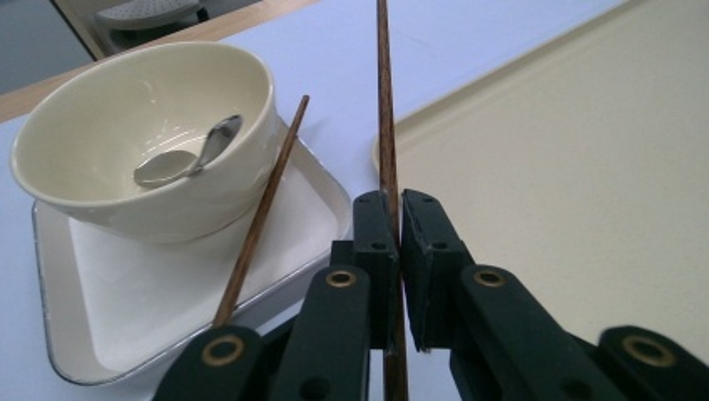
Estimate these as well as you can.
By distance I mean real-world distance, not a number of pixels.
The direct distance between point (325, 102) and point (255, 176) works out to 4.6 inches.
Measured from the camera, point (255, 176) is 7.1 inches away.
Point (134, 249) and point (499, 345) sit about 8.3 inches from each other.
